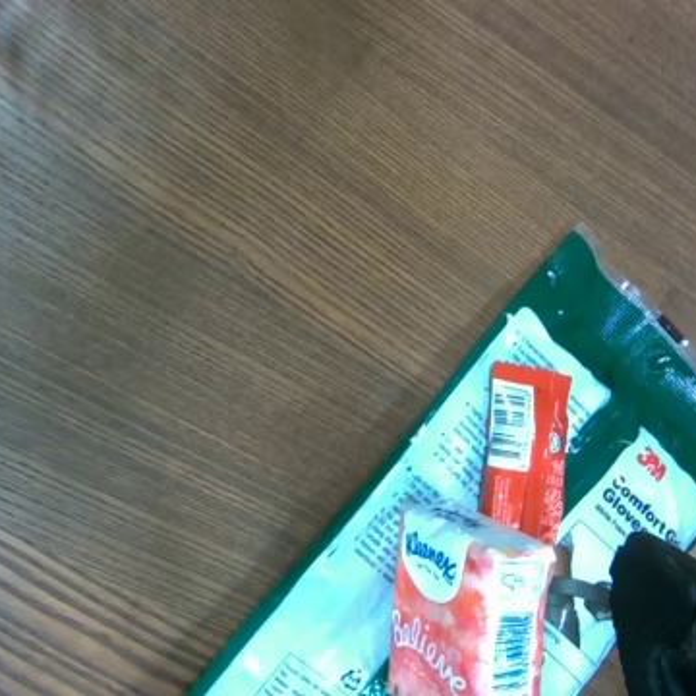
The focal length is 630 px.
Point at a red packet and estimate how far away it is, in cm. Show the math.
Pixel: (528, 416)
Edge pixels: (487, 450), (566, 457)
Size in the image = sqrt((566 - 487)^2 + (457 - 450)^2) = 79 px
Real size ≈ 2.9 cm
Depth = focal length * real size / size in the image = 630 * 2.9 / 79 = 23.1 cm
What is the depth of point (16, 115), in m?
0.217
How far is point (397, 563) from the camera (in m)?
0.220
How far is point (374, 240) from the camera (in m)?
0.244
